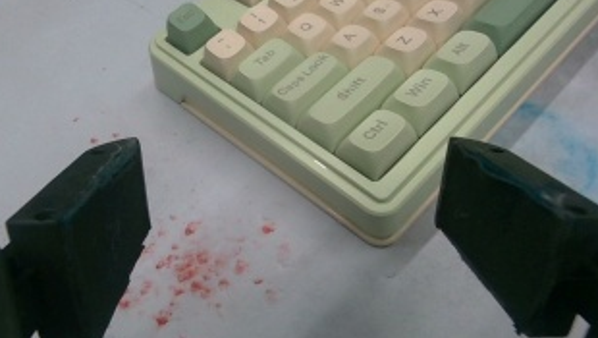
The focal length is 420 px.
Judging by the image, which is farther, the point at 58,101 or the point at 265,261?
the point at 58,101

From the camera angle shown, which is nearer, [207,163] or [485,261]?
[485,261]

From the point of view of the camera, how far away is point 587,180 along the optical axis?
0.148 metres

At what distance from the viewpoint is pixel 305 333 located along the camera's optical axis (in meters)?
0.133

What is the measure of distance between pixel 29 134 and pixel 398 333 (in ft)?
0.690

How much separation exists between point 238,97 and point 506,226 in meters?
0.111

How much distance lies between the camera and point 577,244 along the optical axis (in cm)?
7.3

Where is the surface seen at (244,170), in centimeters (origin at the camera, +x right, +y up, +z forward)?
(-2.4, -0.1, 17.8)

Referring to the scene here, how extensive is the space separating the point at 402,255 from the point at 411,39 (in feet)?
0.261

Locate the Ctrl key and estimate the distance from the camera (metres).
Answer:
[382,138], 0.138 metres

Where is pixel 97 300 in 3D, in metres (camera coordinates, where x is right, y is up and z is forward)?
(-0.038, -0.025, 0.076)

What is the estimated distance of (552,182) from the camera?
84 mm

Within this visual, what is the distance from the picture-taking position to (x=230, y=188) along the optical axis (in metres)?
0.173

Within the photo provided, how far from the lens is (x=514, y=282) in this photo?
8.3 cm

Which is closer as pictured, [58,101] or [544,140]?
[544,140]

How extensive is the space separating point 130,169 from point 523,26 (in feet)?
0.494

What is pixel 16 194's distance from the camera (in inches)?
7.64

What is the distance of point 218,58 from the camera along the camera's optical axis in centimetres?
17.0
